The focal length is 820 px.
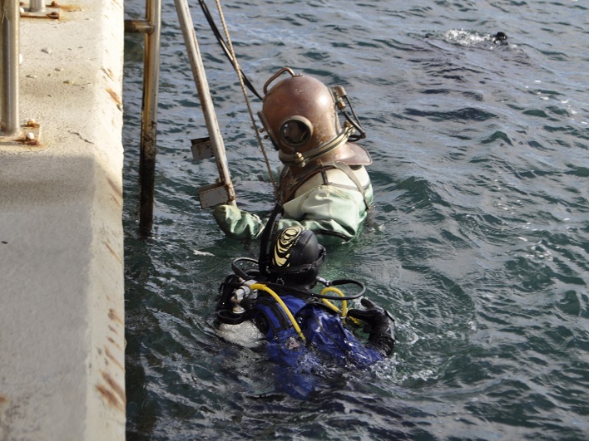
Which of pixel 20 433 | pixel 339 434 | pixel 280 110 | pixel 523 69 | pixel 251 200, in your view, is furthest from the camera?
pixel 523 69

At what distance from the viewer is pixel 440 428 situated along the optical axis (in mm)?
4092

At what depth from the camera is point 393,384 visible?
442 cm

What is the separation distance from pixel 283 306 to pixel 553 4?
10063 mm

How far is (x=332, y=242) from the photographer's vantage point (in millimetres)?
5463

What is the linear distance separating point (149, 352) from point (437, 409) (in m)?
1.62

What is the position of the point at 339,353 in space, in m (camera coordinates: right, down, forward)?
(0.23, 0.68, 4.20)

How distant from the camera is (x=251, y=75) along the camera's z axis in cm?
972

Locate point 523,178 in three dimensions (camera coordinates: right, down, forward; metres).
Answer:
(2.06, -0.38, 7.36)

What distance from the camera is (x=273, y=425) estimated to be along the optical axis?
4.02m

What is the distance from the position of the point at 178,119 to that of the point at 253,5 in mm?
4019

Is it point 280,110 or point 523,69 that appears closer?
point 280,110

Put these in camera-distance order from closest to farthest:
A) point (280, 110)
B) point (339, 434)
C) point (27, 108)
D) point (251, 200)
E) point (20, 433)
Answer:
1. point (20, 433)
2. point (339, 434)
3. point (27, 108)
4. point (280, 110)
5. point (251, 200)

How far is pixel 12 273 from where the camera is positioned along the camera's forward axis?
3.28m

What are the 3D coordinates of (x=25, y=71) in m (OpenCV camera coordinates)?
(-1.68, -0.93, 5.13)

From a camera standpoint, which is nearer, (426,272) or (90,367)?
(90,367)

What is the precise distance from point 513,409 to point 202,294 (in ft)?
6.83

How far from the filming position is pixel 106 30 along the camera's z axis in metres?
5.86

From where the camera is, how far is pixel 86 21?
5.98 meters

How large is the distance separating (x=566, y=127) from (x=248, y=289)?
539cm

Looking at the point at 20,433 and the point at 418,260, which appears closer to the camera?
the point at 20,433

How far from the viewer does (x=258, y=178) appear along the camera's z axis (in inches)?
283

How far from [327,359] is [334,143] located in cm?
196
